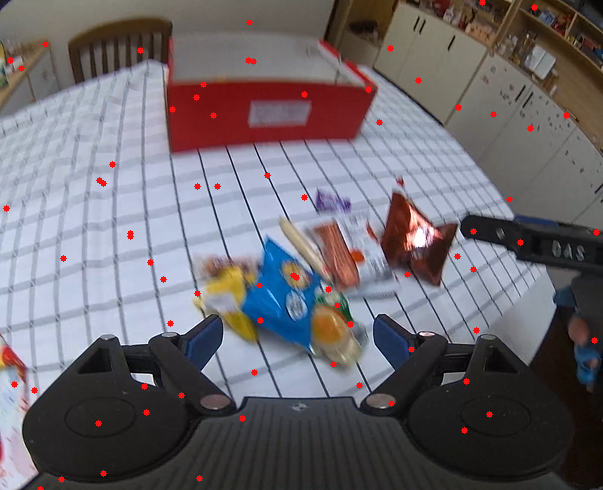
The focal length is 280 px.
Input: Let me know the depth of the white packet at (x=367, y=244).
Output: about 0.275 metres
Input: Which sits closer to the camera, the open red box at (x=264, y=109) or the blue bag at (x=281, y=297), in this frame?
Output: the blue bag
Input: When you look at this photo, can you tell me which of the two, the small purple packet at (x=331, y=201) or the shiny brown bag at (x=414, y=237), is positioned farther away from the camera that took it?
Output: the small purple packet
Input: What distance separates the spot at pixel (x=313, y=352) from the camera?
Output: about 0.226 metres
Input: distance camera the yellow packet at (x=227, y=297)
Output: about 0.210 metres
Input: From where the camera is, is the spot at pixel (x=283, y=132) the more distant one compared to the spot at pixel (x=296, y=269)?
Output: yes
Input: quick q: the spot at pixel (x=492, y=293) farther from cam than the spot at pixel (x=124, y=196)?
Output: yes
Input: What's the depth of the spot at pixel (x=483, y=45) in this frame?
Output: about 1.244 metres
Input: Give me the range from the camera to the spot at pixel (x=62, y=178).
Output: about 0.265 metres
